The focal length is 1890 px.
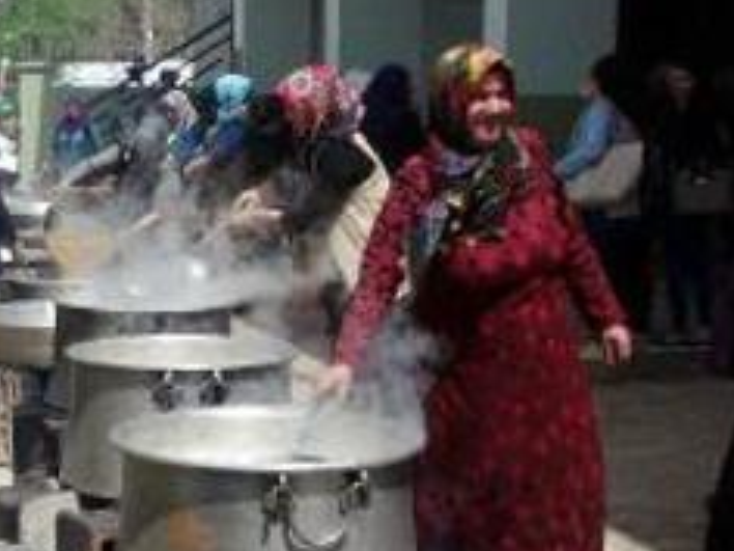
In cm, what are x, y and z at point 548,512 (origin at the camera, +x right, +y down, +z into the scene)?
(42, 56, 454)

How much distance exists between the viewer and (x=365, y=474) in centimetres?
379

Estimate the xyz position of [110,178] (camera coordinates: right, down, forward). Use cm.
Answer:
(-197, -75, 1448)

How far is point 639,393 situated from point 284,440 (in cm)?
577

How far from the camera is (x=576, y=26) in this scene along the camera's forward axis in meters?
12.0

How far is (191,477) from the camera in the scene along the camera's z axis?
149 inches

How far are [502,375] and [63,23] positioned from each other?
64.8 m

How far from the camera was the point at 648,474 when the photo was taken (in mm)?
8005

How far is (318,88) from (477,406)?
251cm

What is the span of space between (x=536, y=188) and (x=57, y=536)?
65.3 inches

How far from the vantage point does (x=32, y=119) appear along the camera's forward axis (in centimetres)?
2866

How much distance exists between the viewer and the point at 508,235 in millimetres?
4452

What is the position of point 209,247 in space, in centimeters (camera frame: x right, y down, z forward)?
(-70, -13, 850)

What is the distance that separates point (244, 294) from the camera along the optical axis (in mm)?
7813

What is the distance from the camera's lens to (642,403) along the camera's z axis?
9.73 metres

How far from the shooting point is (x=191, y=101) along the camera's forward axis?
14.0 m
